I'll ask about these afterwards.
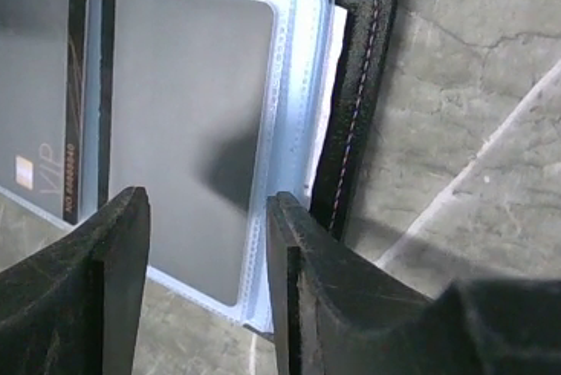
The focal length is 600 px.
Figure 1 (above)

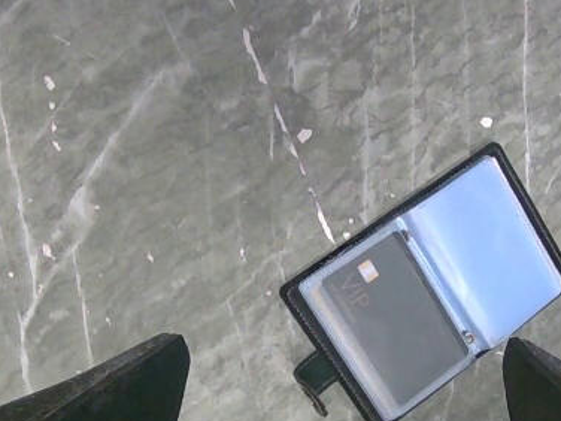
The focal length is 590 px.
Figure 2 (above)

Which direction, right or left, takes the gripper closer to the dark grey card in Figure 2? right
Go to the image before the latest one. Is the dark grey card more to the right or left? left
